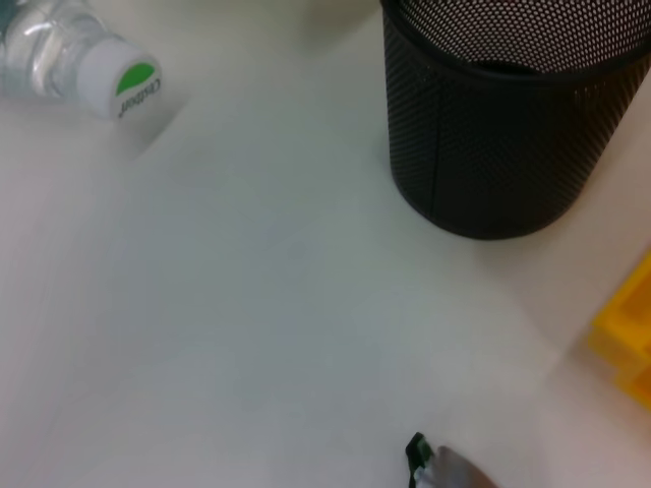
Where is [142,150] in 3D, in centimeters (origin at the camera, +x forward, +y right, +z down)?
(27.6, -8.5, -4.2)

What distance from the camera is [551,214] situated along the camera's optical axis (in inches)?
9.16

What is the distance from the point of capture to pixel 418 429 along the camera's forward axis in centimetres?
21.8

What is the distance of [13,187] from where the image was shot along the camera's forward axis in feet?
0.906

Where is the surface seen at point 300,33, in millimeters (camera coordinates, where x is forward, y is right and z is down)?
(293, -15, -101)

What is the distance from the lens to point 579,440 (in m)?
0.212

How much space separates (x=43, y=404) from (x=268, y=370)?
8.7 centimetres

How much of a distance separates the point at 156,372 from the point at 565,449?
15.0 centimetres

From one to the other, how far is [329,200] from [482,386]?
9.5 centimetres

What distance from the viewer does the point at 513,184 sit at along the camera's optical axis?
20.1cm

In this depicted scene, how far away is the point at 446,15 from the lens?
0.752 feet

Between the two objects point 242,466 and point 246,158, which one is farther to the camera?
point 246,158

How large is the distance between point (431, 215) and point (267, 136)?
0.272 ft

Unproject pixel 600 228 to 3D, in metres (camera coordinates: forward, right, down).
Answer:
(0.240, 0.104, -0.007)

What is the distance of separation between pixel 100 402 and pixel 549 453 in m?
0.164

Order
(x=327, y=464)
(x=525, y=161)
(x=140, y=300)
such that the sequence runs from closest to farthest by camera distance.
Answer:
(x=525, y=161) → (x=327, y=464) → (x=140, y=300)

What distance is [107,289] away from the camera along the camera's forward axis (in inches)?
9.93

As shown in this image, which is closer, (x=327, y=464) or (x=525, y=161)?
(x=525, y=161)

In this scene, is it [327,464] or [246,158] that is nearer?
[327,464]

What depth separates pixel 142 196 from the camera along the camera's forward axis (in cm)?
26.7

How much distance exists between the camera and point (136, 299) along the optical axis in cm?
24.9

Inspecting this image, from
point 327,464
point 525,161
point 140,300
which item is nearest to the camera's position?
point 525,161

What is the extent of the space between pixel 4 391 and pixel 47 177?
0.309ft
